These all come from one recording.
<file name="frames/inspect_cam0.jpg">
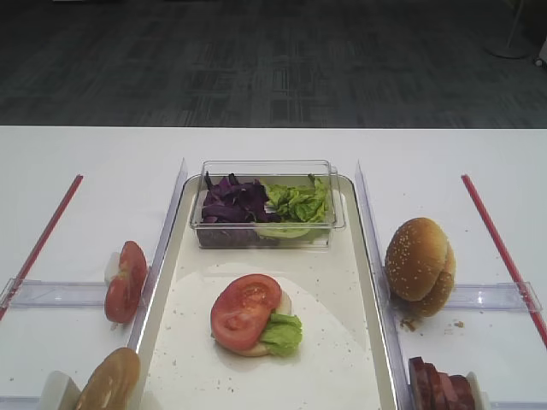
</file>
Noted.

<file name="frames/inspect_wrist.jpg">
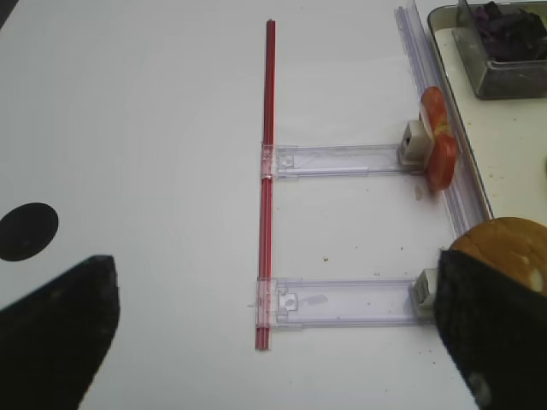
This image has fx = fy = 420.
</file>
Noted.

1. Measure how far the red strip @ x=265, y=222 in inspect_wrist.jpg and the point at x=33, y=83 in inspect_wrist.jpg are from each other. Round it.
14 in
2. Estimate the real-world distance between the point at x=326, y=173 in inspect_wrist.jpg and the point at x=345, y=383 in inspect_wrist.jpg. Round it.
7 in
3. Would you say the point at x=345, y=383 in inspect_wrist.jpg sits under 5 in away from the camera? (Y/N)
N
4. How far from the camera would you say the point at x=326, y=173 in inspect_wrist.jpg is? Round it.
16 in
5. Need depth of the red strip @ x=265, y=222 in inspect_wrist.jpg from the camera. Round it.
15 in
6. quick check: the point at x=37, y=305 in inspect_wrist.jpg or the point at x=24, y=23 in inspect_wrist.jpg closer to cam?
the point at x=37, y=305 in inspect_wrist.jpg
